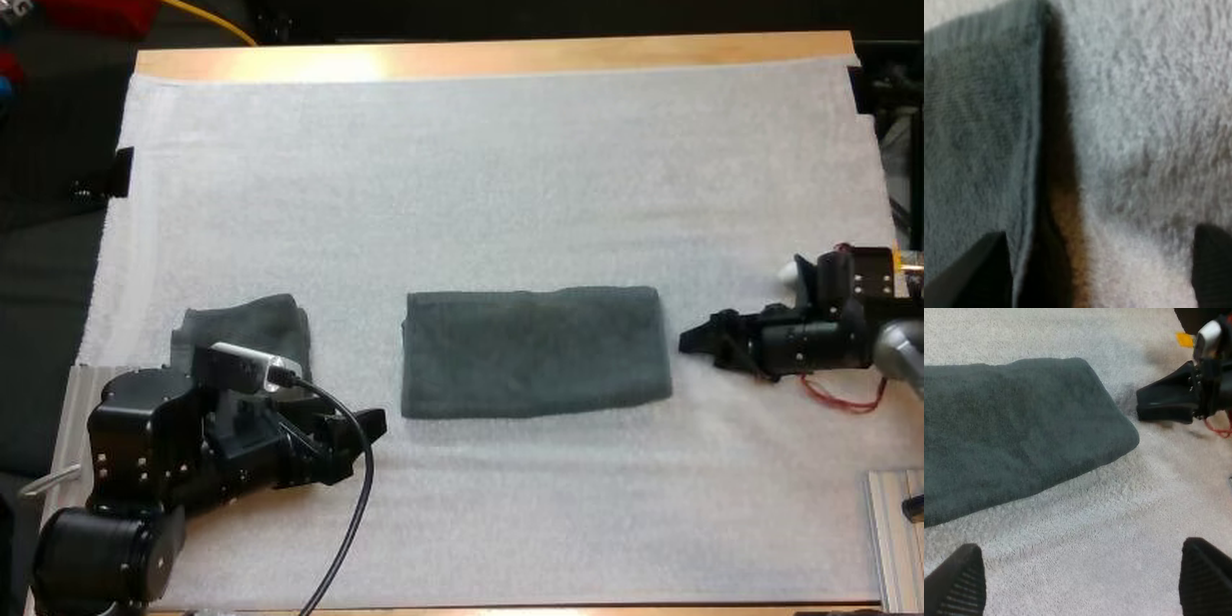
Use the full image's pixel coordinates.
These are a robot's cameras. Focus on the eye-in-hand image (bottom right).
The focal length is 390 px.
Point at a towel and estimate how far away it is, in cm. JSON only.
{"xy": [982, 436], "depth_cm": 38.2}
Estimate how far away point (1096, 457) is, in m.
0.441
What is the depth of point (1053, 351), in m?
0.480
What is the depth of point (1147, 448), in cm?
51.0
